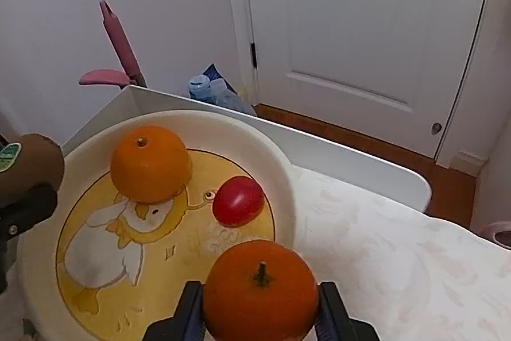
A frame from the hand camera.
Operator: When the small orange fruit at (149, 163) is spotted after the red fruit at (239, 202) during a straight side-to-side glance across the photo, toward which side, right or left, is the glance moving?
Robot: left
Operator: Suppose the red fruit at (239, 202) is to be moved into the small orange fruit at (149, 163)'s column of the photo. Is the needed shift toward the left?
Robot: yes
